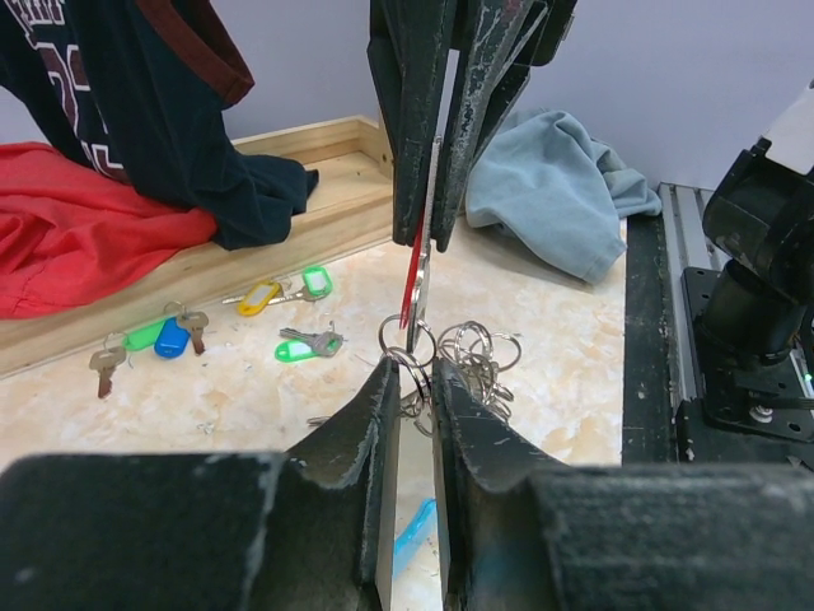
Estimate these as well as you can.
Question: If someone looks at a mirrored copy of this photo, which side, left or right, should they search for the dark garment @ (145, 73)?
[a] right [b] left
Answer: [a] right

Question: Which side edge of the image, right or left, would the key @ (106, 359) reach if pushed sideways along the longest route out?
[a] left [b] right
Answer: [b] right

